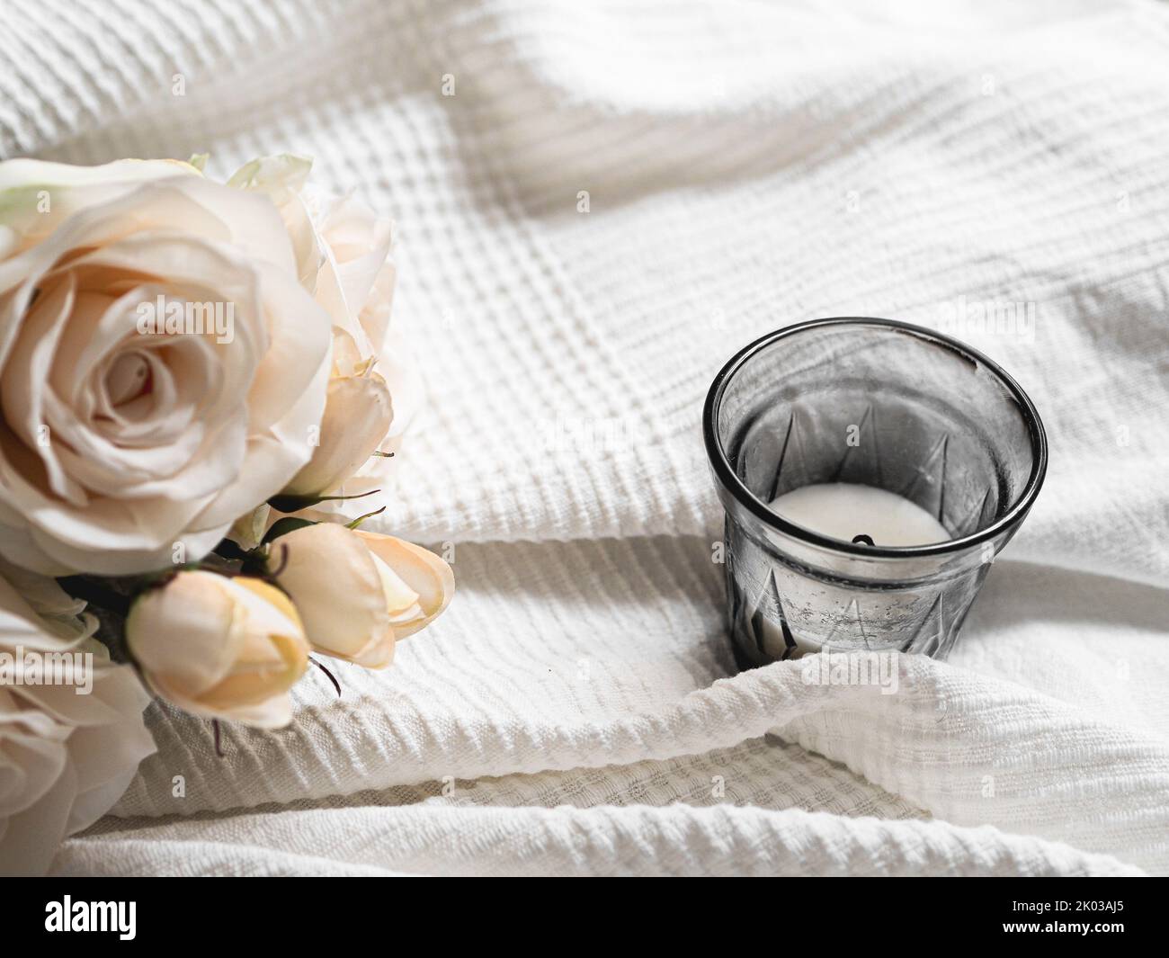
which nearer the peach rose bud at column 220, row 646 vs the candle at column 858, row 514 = The peach rose bud.
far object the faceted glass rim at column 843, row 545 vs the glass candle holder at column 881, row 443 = The glass candle holder.
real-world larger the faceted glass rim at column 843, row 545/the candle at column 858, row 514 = The faceted glass rim.
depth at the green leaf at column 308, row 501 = 33.6 cm.
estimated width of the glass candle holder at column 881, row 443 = 7.3 cm.
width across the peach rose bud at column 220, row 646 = 3.1 cm.
